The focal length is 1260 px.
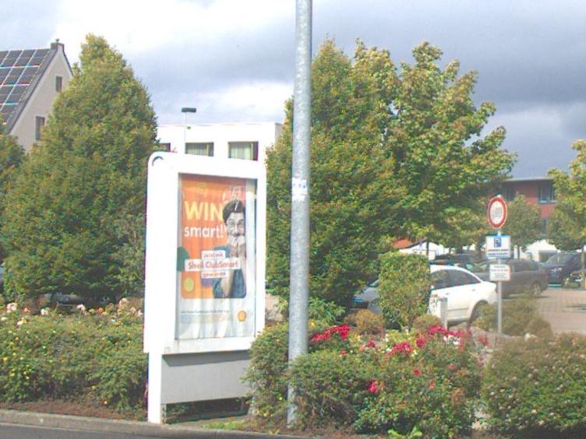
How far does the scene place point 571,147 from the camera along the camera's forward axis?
1600 inches

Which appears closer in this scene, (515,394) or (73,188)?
(515,394)

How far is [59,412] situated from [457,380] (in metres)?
4.68

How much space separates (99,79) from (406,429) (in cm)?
2324

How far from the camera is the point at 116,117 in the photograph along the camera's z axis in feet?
109

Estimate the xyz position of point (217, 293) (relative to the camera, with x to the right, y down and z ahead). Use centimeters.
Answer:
(-81, 76, 1352)

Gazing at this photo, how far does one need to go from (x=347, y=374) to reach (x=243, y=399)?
11.4 feet

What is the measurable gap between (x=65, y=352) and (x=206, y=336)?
69.5 inches

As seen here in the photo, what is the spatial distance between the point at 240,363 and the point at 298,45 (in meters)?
3.59

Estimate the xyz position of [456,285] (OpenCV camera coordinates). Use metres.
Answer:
(3.87, 1.49, 29.59)

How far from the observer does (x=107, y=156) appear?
32820mm

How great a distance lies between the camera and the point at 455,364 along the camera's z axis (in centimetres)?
1082

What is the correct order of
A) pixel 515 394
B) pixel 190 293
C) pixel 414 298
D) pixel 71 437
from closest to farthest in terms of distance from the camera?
1. pixel 515 394
2. pixel 71 437
3. pixel 190 293
4. pixel 414 298

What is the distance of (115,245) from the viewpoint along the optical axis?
33.4 metres

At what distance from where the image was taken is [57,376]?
44.7ft

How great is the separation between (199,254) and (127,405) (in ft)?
5.86

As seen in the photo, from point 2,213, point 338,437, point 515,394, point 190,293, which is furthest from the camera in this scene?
point 2,213

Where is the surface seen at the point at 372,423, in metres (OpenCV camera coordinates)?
(0.75, 1.84, 11.82)

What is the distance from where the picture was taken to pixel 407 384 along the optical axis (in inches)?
437

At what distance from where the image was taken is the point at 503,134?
3225cm

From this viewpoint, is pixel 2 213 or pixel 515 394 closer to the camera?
pixel 515 394

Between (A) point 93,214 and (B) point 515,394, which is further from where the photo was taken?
(A) point 93,214

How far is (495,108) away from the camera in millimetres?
31104
